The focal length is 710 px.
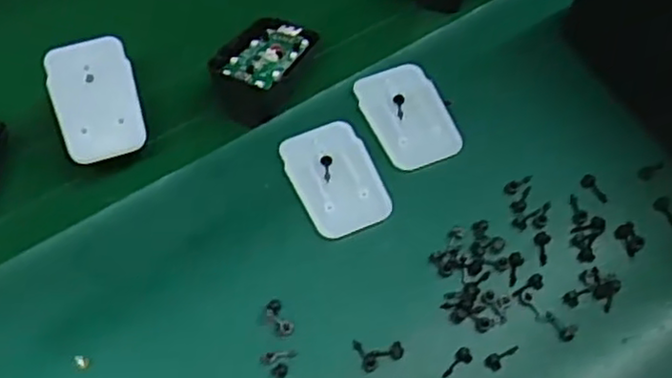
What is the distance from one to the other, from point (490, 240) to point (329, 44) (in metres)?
0.165

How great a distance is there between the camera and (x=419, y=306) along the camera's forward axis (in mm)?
358

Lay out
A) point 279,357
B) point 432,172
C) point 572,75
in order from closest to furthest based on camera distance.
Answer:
point 279,357, point 432,172, point 572,75

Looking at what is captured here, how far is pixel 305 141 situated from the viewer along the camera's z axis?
16.03 inches

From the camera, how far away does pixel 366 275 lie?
36.7 cm

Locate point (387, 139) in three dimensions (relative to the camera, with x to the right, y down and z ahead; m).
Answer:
(0.029, -0.028, 0.406)

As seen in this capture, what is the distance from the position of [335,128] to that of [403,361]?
0.461 feet

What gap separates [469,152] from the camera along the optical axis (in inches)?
15.91

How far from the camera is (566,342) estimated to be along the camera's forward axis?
1.149ft

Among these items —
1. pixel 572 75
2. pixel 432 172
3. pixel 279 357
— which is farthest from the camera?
pixel 572 75

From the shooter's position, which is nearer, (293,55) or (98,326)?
(98,326)

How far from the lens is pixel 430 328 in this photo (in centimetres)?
35.2

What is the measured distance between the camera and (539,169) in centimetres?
40.3

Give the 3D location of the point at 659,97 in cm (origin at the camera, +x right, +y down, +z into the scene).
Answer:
(18.8, -5.3, 41.2)

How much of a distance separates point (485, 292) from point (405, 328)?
0.046 meters

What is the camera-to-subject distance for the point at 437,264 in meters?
0.370

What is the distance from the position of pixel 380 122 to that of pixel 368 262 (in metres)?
0.088

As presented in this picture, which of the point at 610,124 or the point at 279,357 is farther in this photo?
the point at 610,124

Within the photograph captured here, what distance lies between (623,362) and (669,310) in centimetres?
4.4

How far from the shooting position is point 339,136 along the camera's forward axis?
40.8 centimetres

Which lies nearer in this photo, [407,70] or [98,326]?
[98,326]

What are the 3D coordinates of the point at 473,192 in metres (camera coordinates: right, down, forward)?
(0.076, 0.002, 0.392)

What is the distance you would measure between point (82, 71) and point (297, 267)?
0.542 feet
